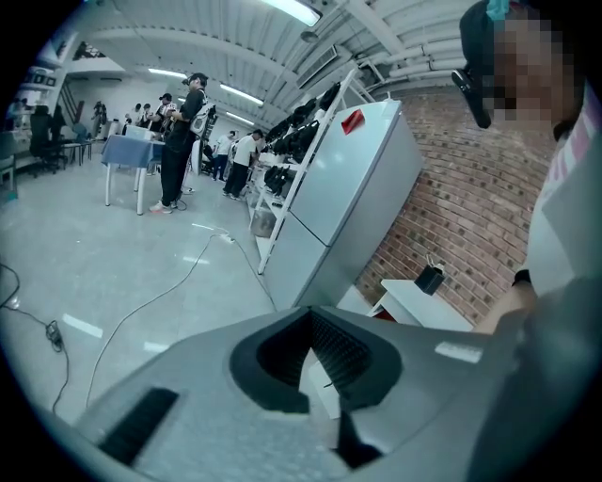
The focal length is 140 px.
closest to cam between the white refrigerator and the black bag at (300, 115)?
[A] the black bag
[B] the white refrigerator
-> B
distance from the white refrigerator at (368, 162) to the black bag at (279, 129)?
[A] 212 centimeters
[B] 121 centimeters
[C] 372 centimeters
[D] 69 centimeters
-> A
